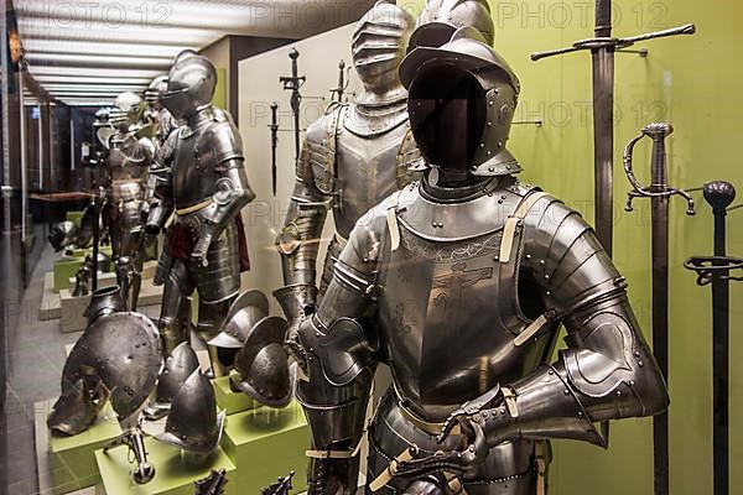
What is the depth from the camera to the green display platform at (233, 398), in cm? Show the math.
Opposite edges: (213, 379), (247, 410)
Actual span across the view ≈ 19.9 cm
Span in pixels = √((247 - 213)² + (410 - 379)²) = 46 px
Focal length ≈ 730 px
Depth = focal length · actual span / span in pixels = 730 · 19.9 / 46 = 315.8 cm
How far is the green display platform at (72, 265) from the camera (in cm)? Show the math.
Opposite edges: (53, 274), (111, 260)
Actual span across the view ≈ 28.5 cm
Span in pixels = √((111 - 53)² + (274 - 260)²) = 60 px
Depth = focal length · actual span / span in pixels = 730 · 28.5 / 60 = 346.8 cm
